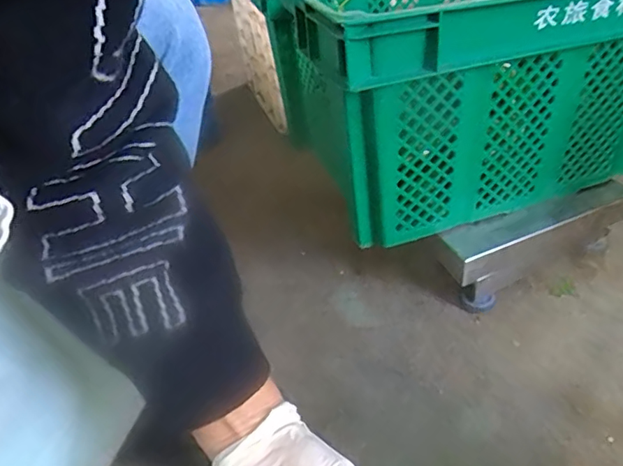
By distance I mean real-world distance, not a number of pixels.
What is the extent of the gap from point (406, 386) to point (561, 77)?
0.41 m

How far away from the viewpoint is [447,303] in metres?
0.73

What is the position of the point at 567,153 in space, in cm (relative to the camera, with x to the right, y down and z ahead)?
(34.7, -10.7, 67.5)

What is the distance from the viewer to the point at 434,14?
1.537 feet

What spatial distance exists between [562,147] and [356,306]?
1.164 ft

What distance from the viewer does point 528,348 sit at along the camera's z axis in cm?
65.7

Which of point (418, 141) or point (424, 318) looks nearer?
point (418, 141)

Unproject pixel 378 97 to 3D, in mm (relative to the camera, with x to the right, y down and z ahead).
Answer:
(67, -136, 513)

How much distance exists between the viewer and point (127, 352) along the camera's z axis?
64.5cm

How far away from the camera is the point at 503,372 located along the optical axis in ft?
2.08

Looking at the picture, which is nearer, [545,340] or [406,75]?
[406,75]

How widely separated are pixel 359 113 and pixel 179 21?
207mm

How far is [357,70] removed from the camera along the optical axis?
1.574ft

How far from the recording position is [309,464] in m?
0.35

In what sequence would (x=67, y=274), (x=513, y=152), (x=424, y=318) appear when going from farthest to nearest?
1. (x=424, y=318)
2. (x=513, y=152)
3. (x=67, y=274)

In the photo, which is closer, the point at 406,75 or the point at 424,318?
the point at 406,75

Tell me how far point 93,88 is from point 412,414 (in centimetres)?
48.0

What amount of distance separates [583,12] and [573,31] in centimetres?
2.2

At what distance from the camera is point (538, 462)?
543 millimetres

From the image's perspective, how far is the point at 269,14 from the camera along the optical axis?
0.69 m

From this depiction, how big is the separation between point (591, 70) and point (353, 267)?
441 mm

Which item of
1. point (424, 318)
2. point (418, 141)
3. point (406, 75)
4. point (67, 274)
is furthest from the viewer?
point (424, 318)

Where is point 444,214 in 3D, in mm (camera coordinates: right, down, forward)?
(170, -24, 659)
